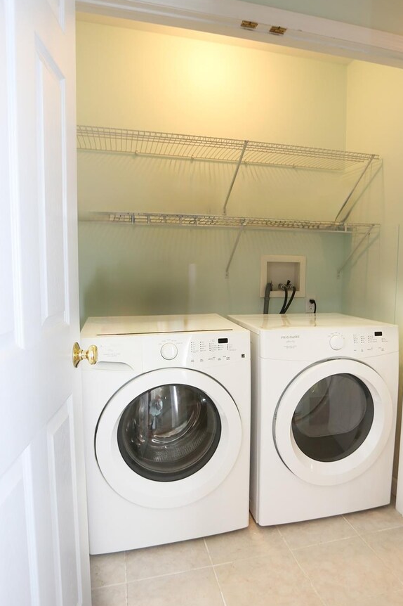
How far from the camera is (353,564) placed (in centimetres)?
144

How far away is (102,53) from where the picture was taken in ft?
6.69

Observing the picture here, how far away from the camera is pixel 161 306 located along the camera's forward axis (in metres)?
2.19

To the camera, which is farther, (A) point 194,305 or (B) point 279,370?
(A) point 194,305

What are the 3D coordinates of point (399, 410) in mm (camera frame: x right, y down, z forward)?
(1025, 557, 1855)

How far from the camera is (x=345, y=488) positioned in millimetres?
1684

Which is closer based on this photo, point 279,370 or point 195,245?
point 279,370

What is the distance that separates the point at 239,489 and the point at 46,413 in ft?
3.67

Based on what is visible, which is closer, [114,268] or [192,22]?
[192,22]

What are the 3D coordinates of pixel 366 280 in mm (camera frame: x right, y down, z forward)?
(1002, -138, 2216)

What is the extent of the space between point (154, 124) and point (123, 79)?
0.28 m

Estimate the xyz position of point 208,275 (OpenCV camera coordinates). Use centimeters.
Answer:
(4, -17, 226)

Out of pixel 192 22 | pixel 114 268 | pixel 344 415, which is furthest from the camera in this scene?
pixel 114 268

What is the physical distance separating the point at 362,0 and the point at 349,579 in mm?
2309

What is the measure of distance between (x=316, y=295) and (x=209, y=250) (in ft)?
2.59

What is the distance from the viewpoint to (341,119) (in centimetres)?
240

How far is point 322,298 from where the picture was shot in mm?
2454

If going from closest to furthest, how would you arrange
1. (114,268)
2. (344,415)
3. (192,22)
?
(192,22) < (344,415) < (114,268)

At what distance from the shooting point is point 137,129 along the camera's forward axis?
6.94 ft

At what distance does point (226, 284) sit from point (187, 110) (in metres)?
1.04

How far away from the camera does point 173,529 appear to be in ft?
4.99

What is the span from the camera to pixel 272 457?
5.19 feet

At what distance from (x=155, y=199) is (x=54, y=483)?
5.57 feet
